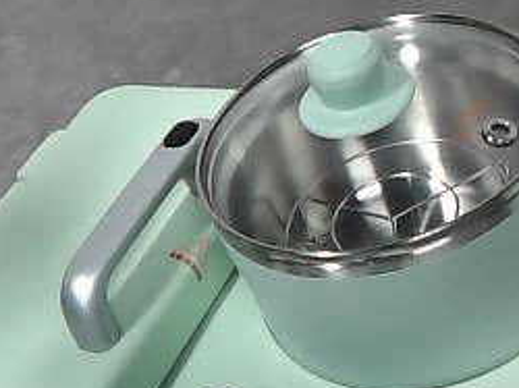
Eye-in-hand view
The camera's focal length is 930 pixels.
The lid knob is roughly 44 mm across.
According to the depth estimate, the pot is 395 mm from the camera.
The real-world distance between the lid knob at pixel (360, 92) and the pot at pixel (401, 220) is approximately 58 mm.
